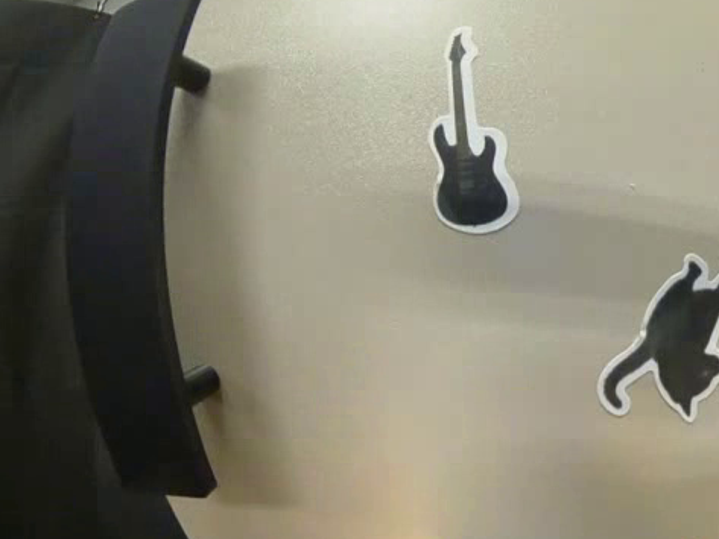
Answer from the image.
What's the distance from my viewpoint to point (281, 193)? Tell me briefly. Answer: 5.4 in.
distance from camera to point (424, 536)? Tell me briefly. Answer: 5.4 in from the camera.
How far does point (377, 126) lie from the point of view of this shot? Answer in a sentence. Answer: I'd say 5.1 in.
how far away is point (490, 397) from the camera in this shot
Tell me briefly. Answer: Around 5.0 in.
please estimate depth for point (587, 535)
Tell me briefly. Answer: Roughly 4.9 in.
